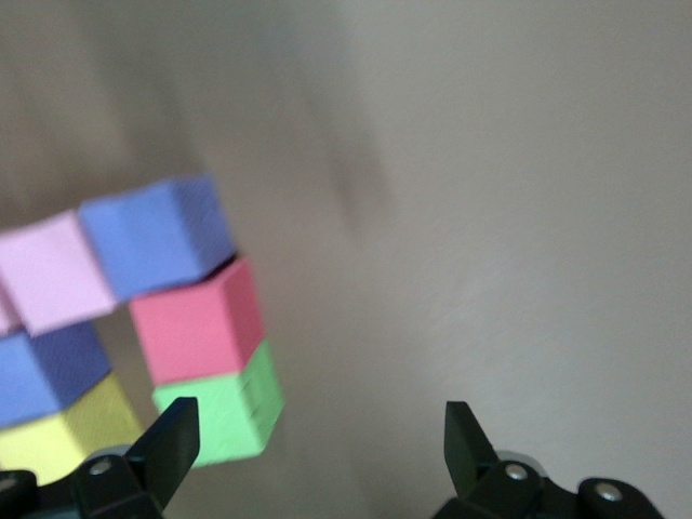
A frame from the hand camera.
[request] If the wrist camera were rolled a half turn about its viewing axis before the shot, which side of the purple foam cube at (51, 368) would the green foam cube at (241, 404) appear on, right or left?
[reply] left
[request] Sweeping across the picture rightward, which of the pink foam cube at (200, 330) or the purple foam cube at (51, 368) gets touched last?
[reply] the pink foam cube
